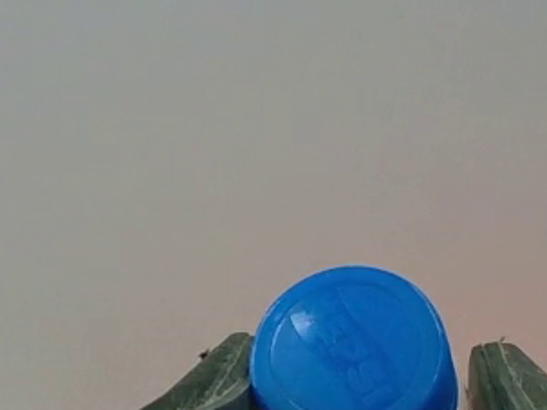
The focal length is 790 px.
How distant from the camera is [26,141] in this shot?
44.8cm

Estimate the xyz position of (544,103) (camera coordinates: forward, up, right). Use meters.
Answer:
(0.406, 0.054, 0.145)

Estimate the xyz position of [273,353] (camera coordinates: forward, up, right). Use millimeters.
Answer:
(114, -22, 0)

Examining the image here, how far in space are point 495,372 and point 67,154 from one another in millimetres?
363

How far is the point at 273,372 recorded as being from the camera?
11.2 cm

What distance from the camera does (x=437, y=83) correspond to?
412mm

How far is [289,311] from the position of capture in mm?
117

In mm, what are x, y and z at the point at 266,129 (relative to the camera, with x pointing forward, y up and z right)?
(428, 40, -2)

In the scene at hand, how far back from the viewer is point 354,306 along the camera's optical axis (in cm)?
11.4

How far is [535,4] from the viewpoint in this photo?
393 millimetres

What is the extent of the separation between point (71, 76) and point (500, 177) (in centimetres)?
23.5

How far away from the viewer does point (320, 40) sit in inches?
16.31

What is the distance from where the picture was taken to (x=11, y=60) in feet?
1.440

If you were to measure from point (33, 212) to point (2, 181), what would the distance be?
23mm

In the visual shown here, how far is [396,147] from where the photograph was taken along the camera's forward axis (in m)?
0.422
